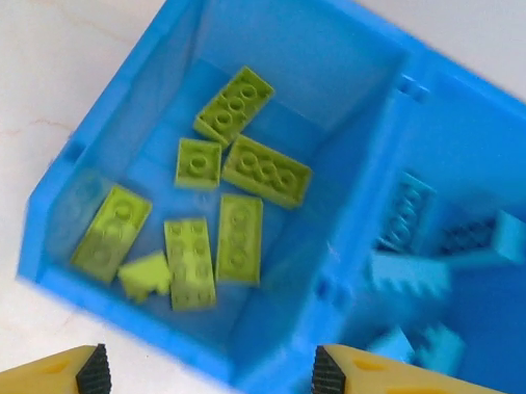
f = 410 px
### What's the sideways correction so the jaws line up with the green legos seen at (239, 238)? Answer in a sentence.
It's 2.4 centimetres right.

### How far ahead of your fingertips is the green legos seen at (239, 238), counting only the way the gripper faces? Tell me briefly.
19.7 centimetres along the approach axis.

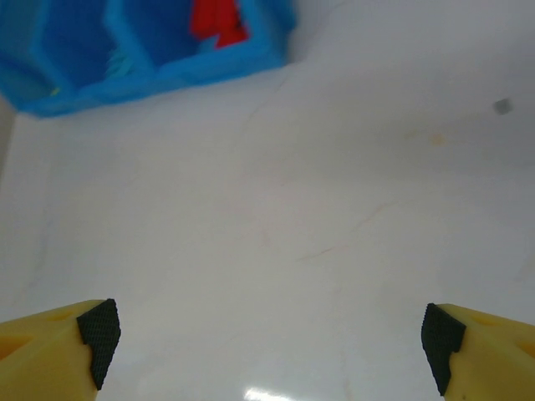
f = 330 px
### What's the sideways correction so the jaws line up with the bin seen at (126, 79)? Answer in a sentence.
It's 16.8 centimetres left.

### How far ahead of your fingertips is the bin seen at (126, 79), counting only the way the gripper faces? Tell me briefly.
33.6 centimetres along the approach axis.

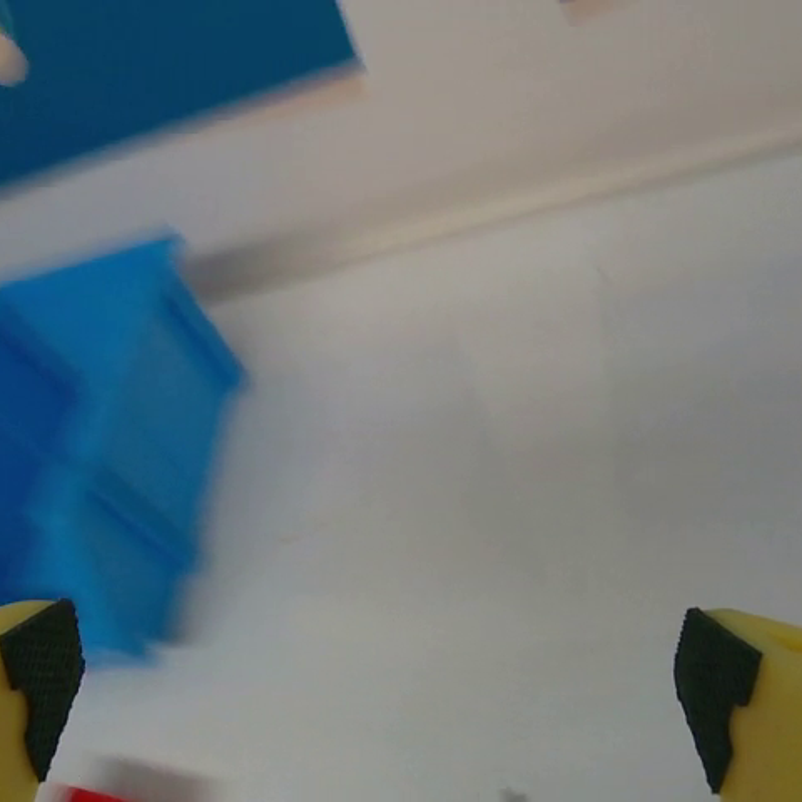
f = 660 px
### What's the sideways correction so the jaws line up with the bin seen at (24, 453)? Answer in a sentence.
It's 23.7 centimetres left.

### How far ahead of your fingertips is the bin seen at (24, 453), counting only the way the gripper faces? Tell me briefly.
30.5 centimetres along the approach axis.

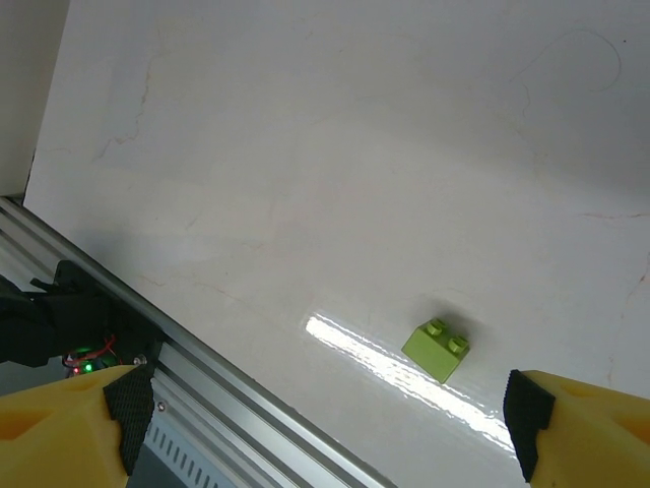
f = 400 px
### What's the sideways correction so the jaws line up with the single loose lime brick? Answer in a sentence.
It's 6.6 centimetres right.

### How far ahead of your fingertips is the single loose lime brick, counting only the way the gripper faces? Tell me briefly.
11.6 centimetres along the approach axis.

